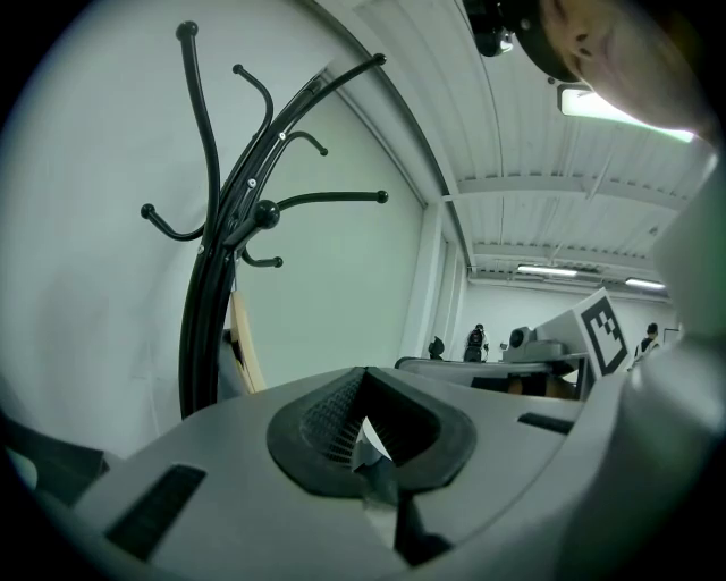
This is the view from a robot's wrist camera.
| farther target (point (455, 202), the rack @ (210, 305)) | Point (455, 202) |
